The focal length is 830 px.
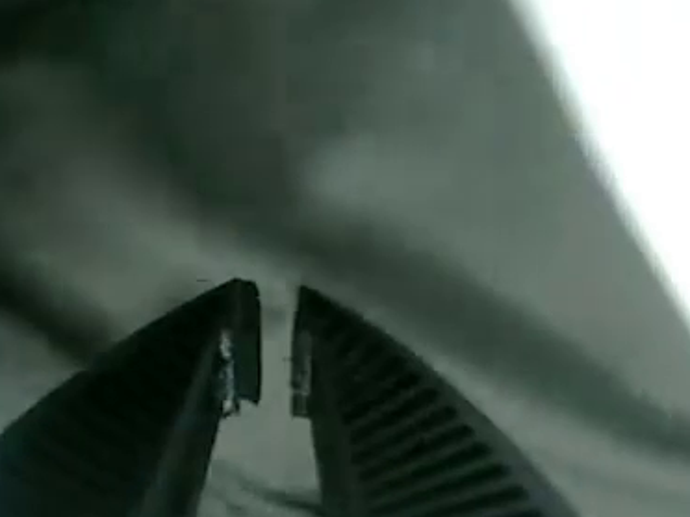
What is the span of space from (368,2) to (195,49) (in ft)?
0.106

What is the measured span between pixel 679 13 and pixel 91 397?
0.122m

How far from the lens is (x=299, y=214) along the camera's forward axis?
0.165m

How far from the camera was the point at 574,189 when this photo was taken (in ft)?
0.548

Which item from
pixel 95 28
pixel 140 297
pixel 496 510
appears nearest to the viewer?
pixel 496 510

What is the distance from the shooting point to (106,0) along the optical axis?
14.4 cm

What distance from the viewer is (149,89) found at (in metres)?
0.151

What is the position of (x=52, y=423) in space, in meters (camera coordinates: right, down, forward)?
(-0.035, 0.020, 0.100)

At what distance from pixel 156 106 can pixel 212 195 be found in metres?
0.021

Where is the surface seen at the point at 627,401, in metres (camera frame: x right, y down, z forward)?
(0.061, 0.031, 0.189)

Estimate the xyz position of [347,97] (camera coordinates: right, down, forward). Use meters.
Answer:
(0.001, -0.030, 0.155)

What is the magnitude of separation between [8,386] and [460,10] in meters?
0.118

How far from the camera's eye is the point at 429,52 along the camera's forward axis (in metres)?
0.153

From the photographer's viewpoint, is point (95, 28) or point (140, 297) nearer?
point (95, 28)

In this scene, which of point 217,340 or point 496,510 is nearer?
point 496,510

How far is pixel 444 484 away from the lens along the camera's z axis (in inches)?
3.69

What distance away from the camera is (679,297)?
0.180m

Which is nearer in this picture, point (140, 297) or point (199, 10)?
point (199, 10)

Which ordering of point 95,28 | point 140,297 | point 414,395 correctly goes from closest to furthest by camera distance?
point 414,395 < point 95,28 < point 140,297

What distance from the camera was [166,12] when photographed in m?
0.146

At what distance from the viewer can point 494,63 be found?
0.507ft

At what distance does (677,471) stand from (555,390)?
3.6cm

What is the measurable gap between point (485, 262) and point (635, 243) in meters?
0.031
